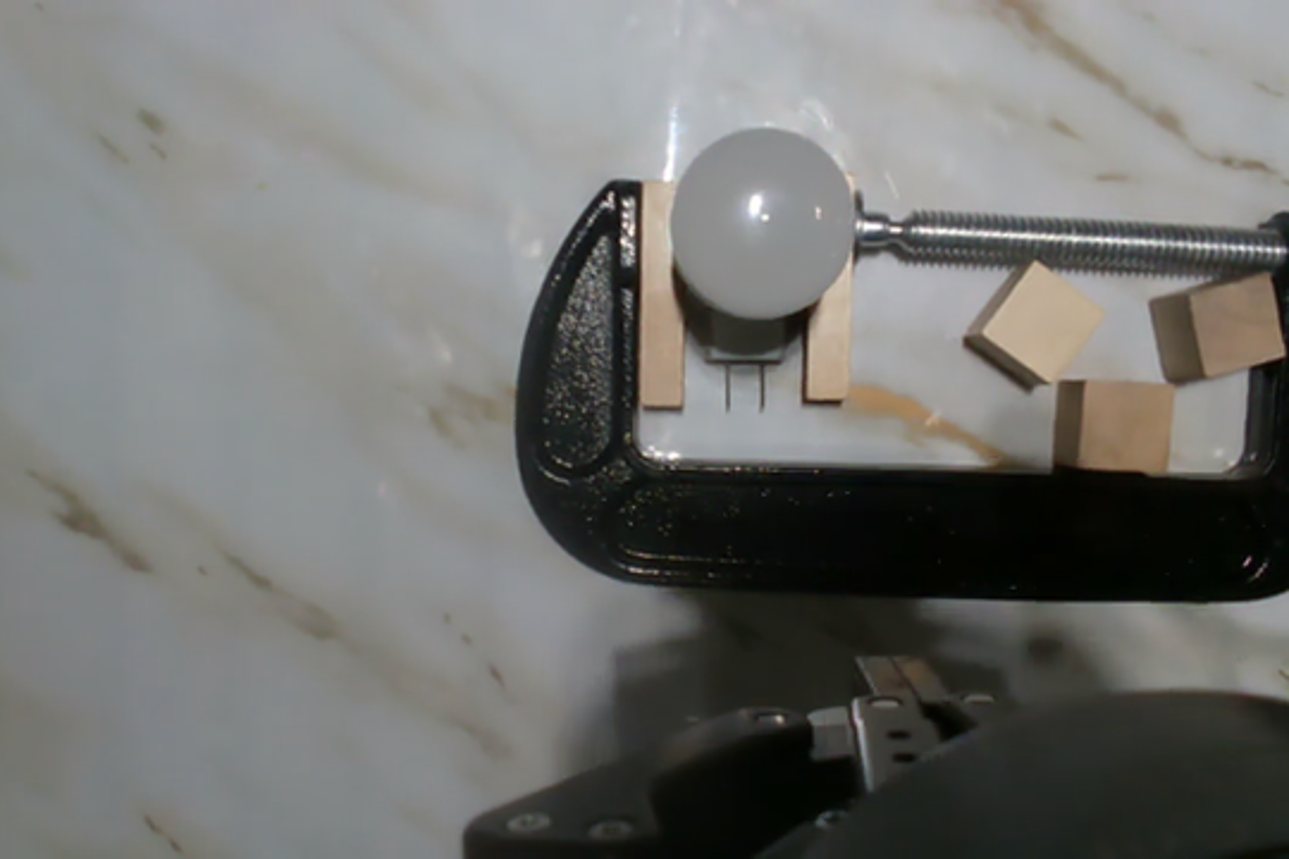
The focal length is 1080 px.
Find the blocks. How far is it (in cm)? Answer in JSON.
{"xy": [1115, 428], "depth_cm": 36.0}
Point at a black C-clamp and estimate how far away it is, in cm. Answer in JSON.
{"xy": [932, 526], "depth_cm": 37.7}
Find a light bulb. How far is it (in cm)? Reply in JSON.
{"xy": [762, 220], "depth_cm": 27.5}
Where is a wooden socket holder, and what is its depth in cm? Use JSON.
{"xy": [655, 301], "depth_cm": 36.1}
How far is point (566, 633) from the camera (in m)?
0.394
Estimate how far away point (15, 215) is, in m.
0.382
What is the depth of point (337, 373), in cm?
38.7
